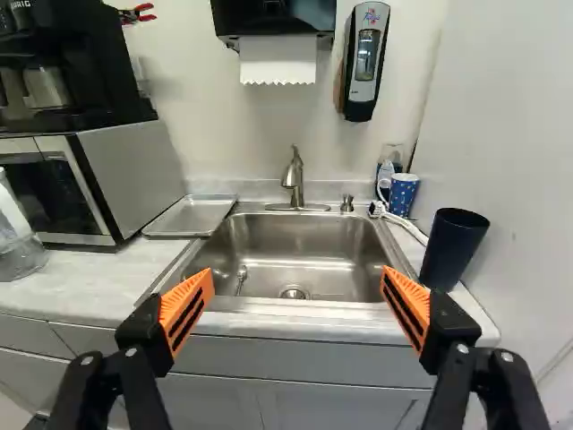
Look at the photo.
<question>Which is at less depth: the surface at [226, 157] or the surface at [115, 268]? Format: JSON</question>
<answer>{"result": "surface at [115, 268]"}</answer>
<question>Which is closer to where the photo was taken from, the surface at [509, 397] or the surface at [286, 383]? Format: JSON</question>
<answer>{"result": "surface at [509, 397]"}</answer>
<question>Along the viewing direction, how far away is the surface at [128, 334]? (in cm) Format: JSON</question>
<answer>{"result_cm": 10.3}</answer>
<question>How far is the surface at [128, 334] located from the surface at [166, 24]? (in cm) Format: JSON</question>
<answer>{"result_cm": 95.0}</answer>
